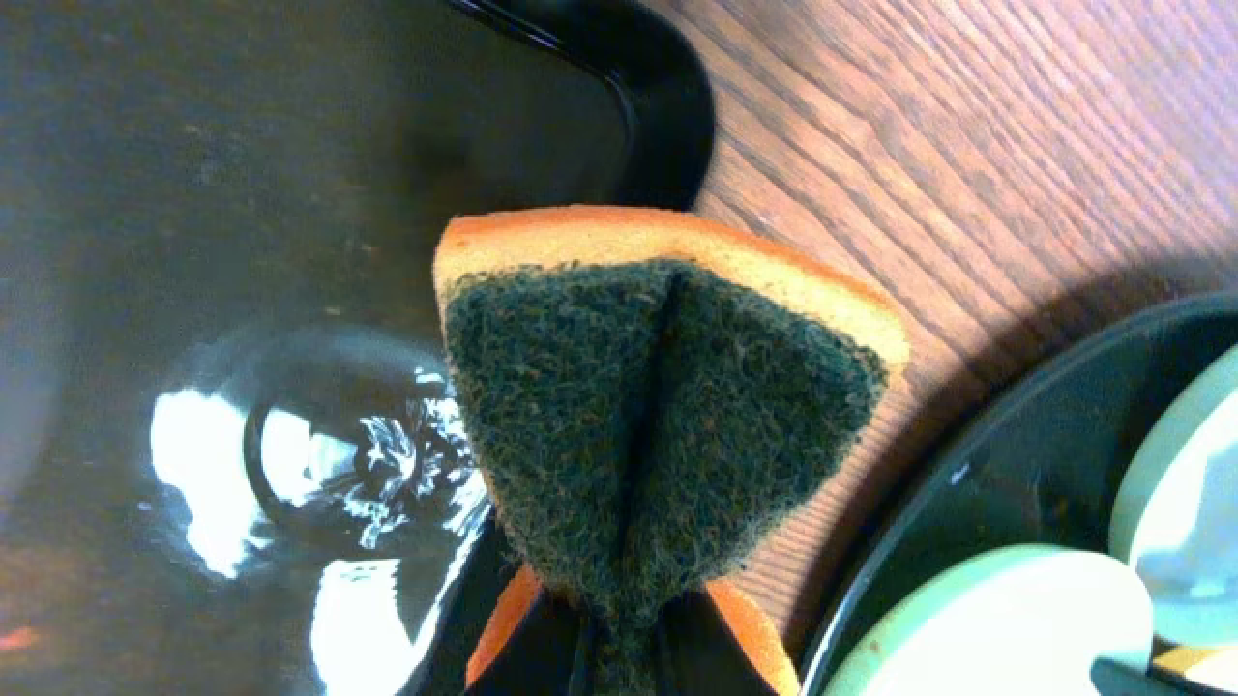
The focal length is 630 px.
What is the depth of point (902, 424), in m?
0.237
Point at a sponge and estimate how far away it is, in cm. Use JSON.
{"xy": [672, 358], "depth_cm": 7.0}
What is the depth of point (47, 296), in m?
0.142
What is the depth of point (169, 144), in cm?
14.1
